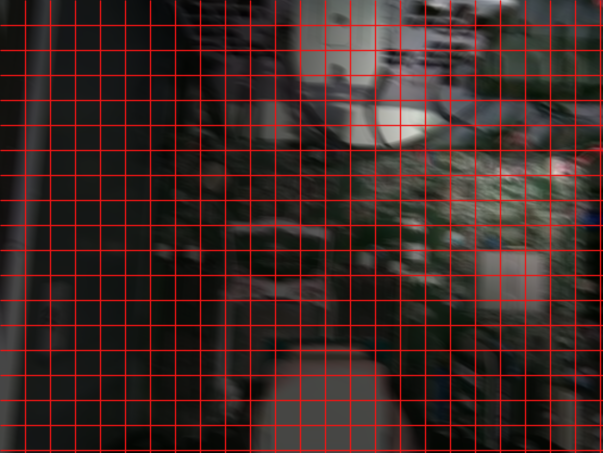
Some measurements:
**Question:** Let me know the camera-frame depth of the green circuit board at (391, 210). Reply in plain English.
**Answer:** Depth: 30.2cm.

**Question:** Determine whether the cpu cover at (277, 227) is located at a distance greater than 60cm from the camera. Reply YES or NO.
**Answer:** NO

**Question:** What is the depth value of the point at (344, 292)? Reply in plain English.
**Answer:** It's 29.3cm away.

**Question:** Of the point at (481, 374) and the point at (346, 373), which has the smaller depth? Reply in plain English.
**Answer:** The point at (346, 373) is nearer.

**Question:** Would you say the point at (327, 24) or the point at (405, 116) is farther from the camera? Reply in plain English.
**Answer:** The point at (405, 116) is more distant.

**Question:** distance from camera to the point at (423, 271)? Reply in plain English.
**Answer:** Around 29.8cm.

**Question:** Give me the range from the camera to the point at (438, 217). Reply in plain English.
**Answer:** The depth is 30.1cm.

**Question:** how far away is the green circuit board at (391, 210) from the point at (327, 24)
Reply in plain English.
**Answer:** Somewhere around 13.2cm.

